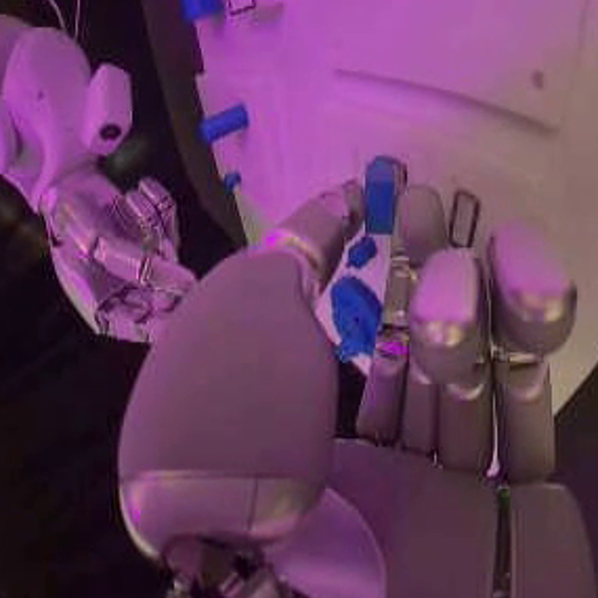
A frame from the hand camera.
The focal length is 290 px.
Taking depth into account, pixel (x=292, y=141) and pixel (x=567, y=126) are 7 inches apart.
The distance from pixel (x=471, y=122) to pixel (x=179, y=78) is 17 inches.
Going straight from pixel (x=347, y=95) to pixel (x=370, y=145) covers 1 inch.
